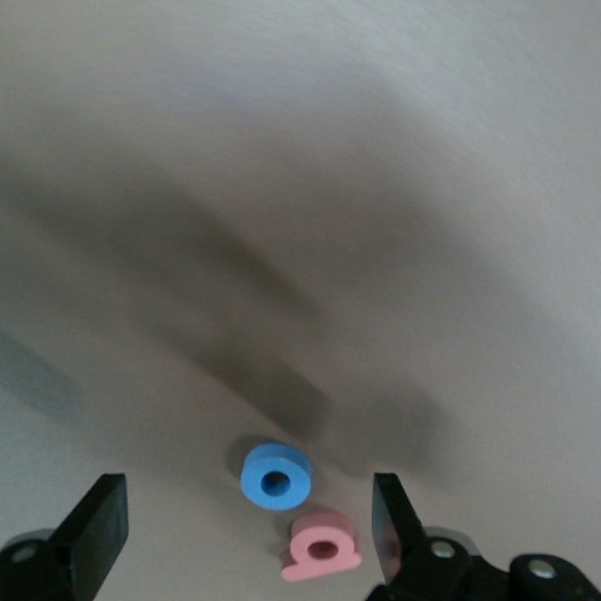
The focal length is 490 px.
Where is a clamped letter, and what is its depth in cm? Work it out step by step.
Position in the image: (322, 550)
Endpoints: (287, 551), (354, 535)
Apparent size = √((354 - 287)² + (551 - 535)²) = 69 px
True size ≈ 2.6 cm
Depth = focal length × true size / apparent size = 490 × 2.6 / 69 = 18.5 cm
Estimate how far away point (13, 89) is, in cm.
13.1
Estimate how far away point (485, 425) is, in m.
0.165
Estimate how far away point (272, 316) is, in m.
0.153
